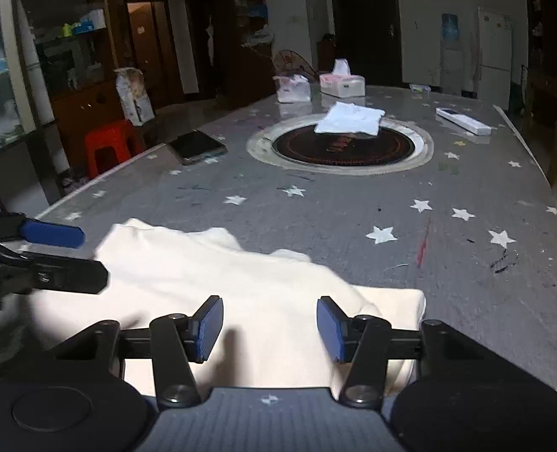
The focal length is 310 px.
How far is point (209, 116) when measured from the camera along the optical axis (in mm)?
3706

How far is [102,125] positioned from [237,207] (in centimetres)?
215.5

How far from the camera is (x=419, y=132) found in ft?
1.687

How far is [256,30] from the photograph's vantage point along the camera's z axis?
3.664 m

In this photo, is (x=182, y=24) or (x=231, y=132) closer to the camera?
(x=231, y=132)

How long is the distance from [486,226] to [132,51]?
5253mm

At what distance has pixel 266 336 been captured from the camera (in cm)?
16.7

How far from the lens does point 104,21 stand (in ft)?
5.814

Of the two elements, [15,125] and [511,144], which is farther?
[15,125]

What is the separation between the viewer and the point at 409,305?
0.567 ft

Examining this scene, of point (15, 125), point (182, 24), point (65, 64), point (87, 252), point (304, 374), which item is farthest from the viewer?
point (182, 24)

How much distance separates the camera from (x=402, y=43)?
386.2cm

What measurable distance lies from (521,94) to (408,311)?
4740 mm

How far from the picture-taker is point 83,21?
1643 mm

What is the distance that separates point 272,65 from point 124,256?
4346 mm

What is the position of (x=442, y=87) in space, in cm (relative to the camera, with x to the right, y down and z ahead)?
(245.1, -205.9, 384.7)

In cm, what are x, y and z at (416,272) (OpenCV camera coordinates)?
(10.8, 3.6, 22.7)

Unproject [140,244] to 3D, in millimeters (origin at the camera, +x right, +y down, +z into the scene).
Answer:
(-122, 16, 258)

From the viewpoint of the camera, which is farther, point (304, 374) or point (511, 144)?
point (511, 144)

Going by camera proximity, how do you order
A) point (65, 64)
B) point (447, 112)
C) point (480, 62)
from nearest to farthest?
1. point (447, 112)
2. point (65, 64)
3. point (480, 62)

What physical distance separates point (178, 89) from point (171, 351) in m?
5.578

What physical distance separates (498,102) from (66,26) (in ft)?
16.116

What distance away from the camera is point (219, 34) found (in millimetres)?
3397
